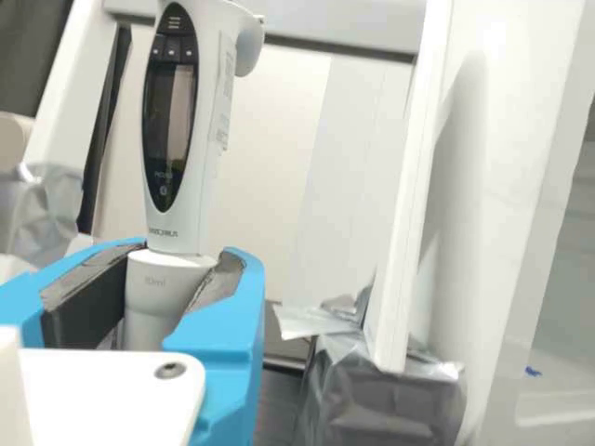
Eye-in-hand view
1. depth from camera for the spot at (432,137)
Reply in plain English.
Its depth is about 28.9 centimeters.
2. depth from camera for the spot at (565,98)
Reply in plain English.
Its depth is about 26.8 centimeters.
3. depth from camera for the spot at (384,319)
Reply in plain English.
Its depth is about 27.0 centimeters.
